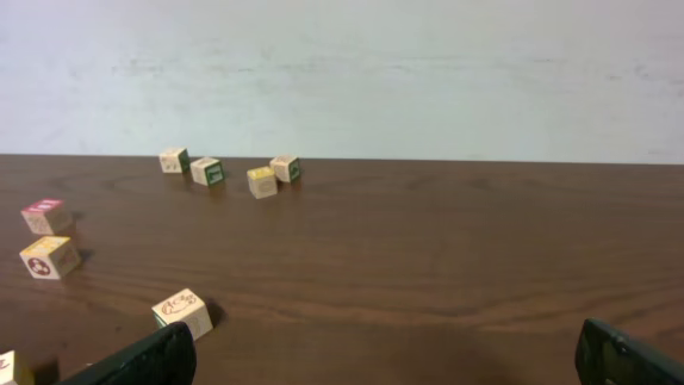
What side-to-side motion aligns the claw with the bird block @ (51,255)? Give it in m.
left 0.31 m
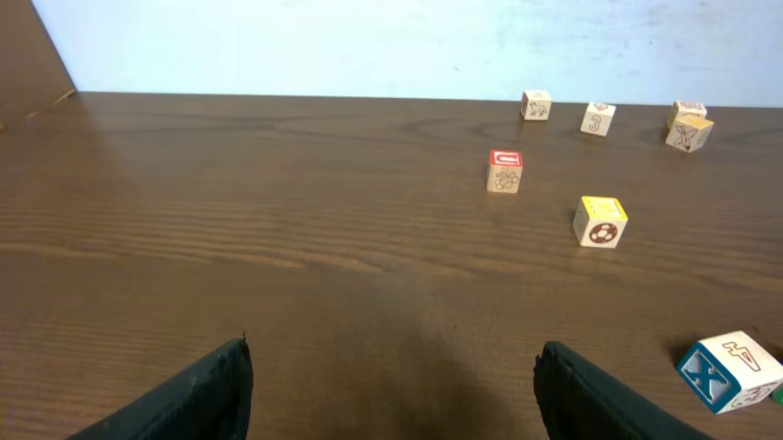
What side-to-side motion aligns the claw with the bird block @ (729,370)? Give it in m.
right 0.18 m
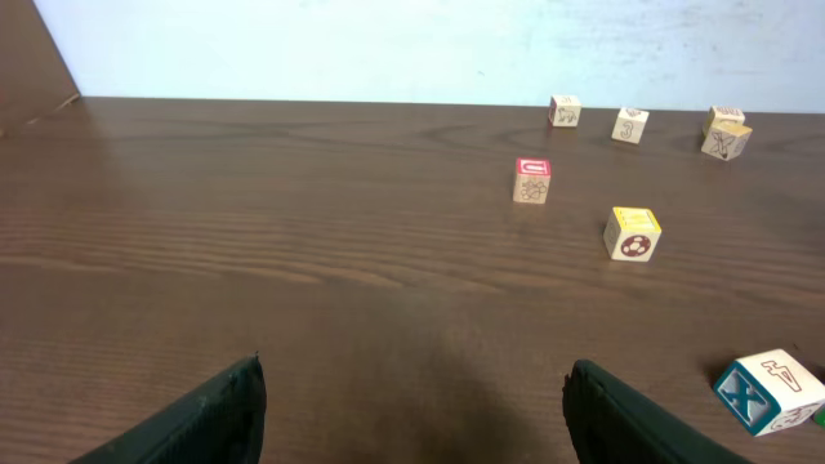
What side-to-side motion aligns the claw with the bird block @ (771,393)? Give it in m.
right 0.18 m
